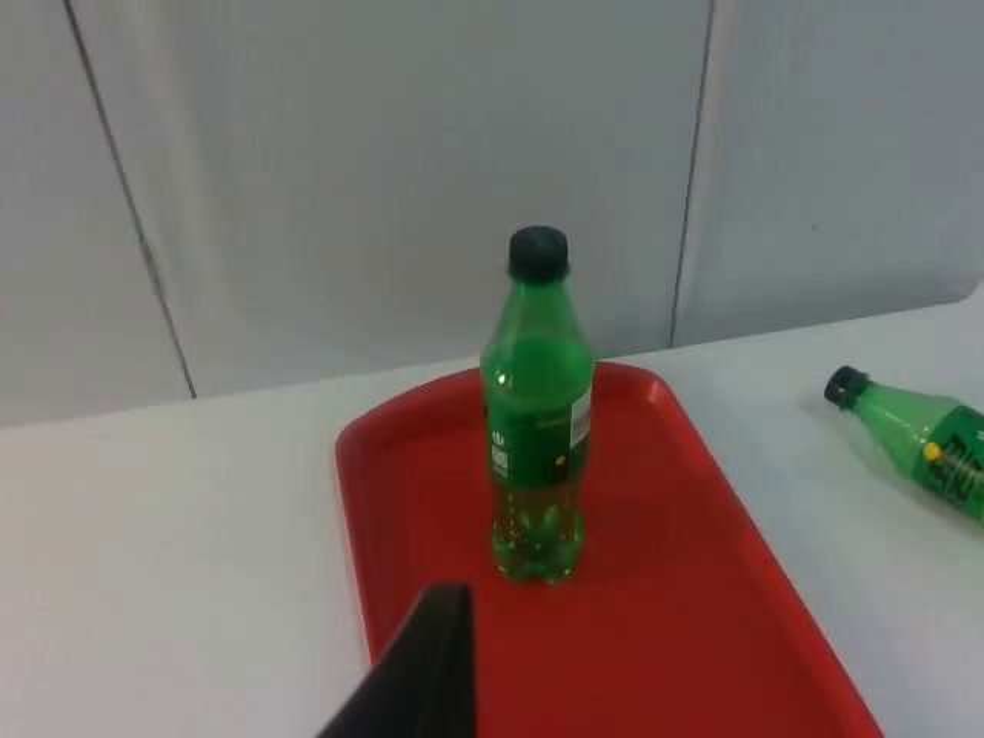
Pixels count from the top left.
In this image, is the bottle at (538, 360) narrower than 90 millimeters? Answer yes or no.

yes

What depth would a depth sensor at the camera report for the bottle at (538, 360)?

~480 millimeters

